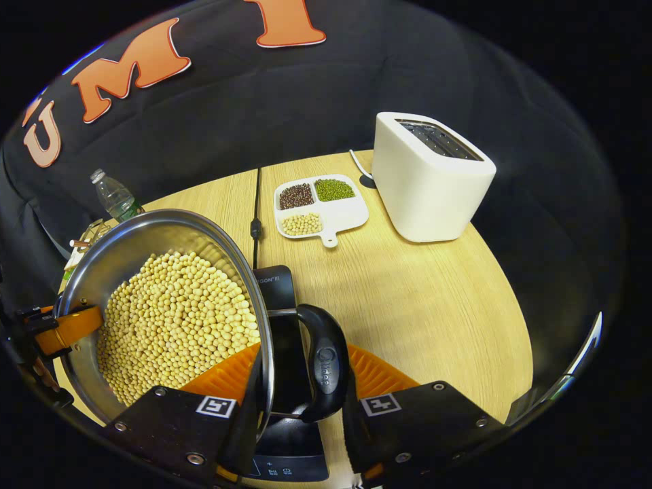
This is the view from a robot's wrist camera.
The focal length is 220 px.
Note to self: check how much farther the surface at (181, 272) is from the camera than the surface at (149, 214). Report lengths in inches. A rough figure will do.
Around 1in deeper.
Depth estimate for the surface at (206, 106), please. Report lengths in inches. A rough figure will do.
Its depth is about 13in.
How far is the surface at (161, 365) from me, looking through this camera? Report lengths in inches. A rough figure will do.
5in, roughly.
